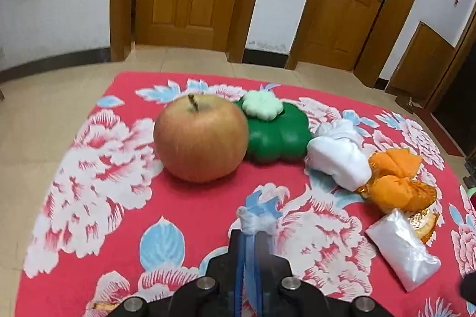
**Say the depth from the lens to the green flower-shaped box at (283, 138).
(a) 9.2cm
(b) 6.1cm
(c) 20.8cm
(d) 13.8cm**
(c)

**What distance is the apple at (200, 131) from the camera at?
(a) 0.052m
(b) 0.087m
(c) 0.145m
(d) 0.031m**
(c)

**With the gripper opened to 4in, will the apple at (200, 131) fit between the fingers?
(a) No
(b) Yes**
(b)

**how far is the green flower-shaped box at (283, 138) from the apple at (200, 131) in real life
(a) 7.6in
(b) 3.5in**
(b)

